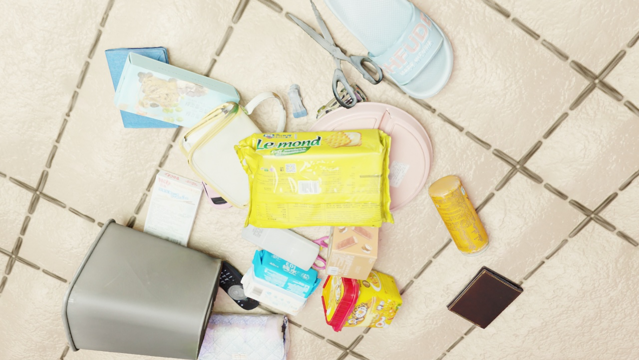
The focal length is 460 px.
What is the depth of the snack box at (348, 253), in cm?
80.6
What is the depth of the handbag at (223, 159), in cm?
75.0
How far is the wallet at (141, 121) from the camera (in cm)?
75.2
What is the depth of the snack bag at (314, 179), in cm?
72.0
